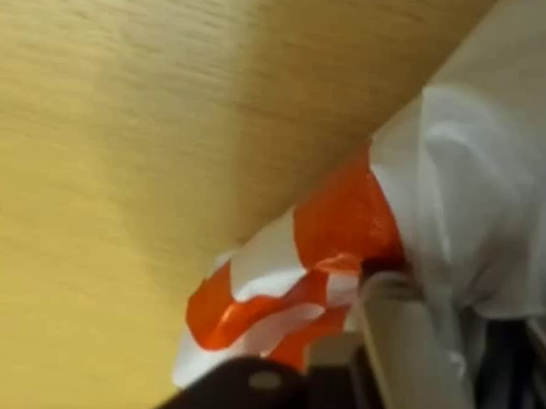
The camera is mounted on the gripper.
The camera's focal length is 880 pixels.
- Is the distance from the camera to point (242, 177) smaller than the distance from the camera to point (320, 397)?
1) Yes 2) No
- 2
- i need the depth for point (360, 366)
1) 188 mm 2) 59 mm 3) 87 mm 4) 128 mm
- 4
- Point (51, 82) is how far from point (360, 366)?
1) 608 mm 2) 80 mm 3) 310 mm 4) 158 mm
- 4
